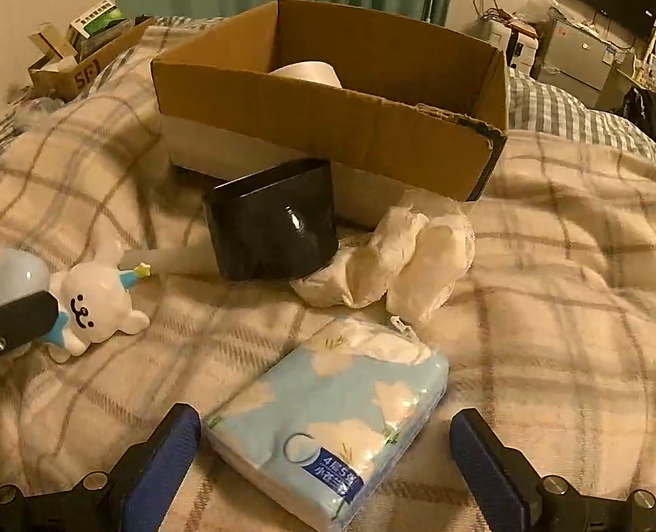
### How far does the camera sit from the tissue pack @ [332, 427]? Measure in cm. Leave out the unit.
9.1

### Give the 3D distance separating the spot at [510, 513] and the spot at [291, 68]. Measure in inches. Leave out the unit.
10.7

